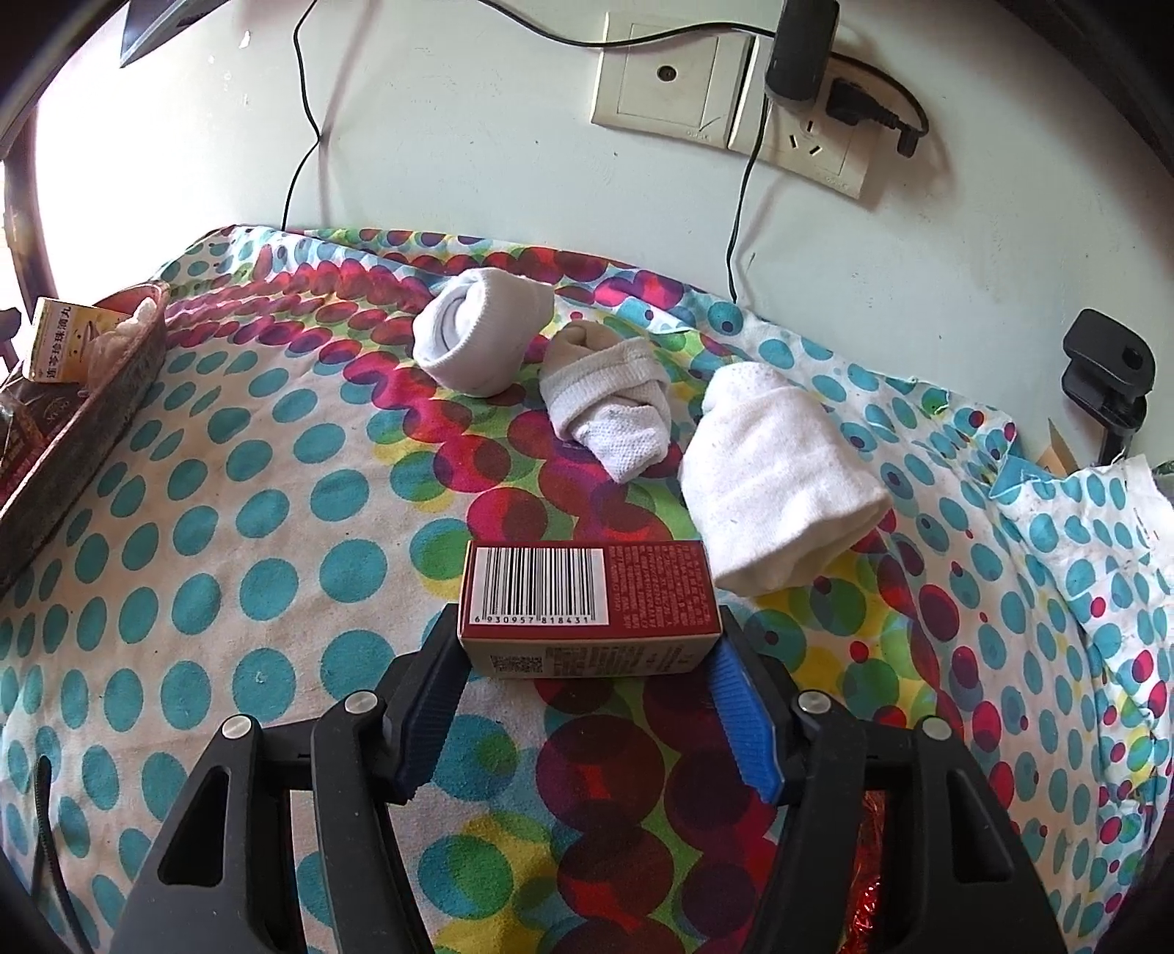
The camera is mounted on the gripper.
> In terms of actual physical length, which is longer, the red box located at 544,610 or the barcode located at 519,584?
The red box.
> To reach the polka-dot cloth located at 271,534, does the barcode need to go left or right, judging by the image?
Left.
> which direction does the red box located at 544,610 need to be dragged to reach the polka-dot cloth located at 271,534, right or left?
Left.
